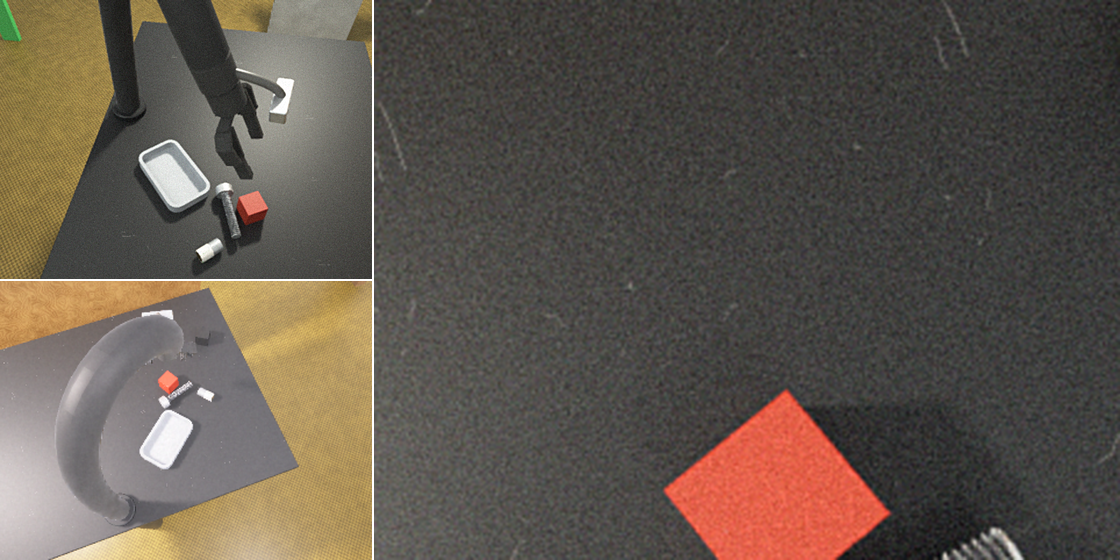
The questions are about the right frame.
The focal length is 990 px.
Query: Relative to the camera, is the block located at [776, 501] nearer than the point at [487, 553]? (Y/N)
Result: Y.
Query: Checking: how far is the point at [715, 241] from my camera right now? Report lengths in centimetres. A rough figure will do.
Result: 34
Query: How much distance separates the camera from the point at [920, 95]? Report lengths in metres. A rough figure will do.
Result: 0.35
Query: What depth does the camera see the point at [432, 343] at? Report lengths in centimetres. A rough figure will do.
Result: 33
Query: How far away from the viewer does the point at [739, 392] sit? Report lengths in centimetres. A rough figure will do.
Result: 33
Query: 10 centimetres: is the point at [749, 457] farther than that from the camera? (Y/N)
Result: Y.
